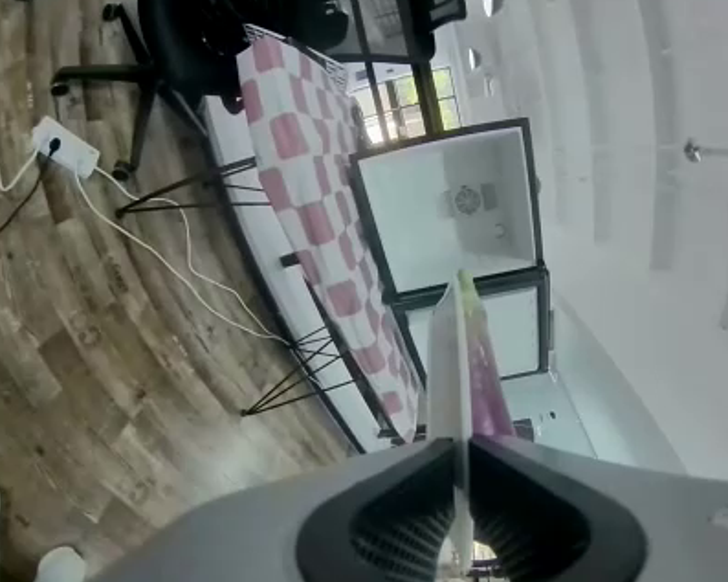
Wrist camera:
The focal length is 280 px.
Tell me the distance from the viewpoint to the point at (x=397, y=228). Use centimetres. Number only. 100
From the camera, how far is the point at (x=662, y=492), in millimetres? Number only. 30
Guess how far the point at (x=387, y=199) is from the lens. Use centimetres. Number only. 97
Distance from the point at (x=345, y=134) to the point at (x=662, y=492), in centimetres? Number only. 97
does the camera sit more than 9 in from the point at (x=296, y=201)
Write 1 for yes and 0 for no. 1
